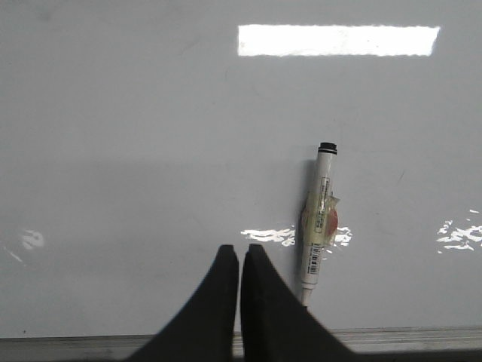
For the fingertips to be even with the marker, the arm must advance 16 centimetres.
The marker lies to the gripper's right.
